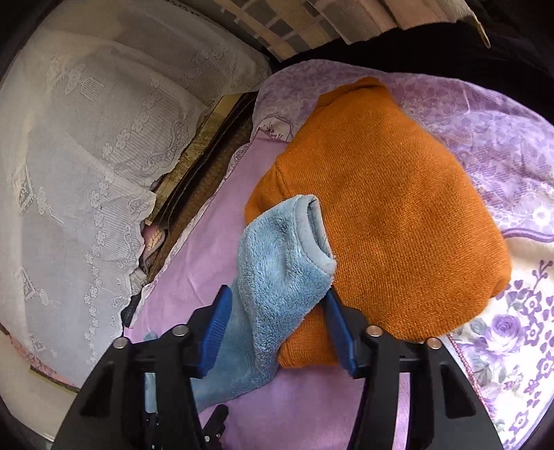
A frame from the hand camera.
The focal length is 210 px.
> I want the one farther from the camera, the orange knitted sweater located at x=381, y=215 or point x=260, y=222.
point x=260, y=222
> Estimate the camera's range to point x=216, y=315. (Unit: mm)
91 mm
> Give an estimate of the distance between the orange knitted sweater located at x=381, y=215 and point x=300, y=150. (Unit: mm)
91 mm
> Q: distance between point x=260, y=348 and point x=212, y=166 (mm)?
478 mm
> How far does the camera sit from point x=300, y=150 (mm)?
162 mm
> Depth reading at point x=384, y=285 (mm)?
91 mm
> Depth of point x=336, y=309 from the viewer (mm)?
92 mm
